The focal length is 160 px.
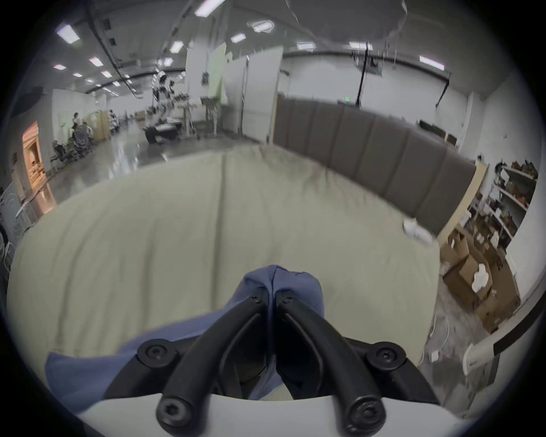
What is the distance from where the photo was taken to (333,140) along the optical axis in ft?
2.282

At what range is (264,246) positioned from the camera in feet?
1.102

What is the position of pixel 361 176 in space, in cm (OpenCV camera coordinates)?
(40.8, -19.4, 65.4)

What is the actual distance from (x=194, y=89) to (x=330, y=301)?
624.2 centimetres

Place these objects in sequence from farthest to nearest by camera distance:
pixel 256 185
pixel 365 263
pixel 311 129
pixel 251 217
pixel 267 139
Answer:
pixel 267 139
pixel 311 129
pixel 256 185
pixel 251 217
pixel 365 263

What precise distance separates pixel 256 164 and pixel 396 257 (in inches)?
25.26

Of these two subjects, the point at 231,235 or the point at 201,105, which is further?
the point at 201,105

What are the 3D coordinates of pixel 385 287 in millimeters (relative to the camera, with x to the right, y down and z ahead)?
(245, 149, 275)

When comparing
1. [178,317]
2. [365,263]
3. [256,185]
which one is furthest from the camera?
[256,185]

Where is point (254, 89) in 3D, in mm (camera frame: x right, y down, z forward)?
(-326, -2312, 2265)

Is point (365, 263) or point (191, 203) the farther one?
point (191, 203)

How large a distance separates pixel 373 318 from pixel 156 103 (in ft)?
13.681

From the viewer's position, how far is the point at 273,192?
0.517 meters

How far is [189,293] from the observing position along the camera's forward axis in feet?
0.748

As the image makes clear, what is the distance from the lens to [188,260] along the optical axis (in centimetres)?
27.9

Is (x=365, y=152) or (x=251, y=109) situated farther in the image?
(x=251, y=109)

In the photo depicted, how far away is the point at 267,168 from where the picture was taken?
67.0 cm

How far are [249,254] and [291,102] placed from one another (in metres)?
0.909

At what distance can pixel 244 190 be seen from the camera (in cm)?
51.0

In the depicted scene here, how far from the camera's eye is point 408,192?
50.0 cm

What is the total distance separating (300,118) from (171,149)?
2590 mm

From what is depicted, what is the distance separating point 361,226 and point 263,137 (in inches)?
102.96

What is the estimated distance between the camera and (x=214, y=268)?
27.5 cm
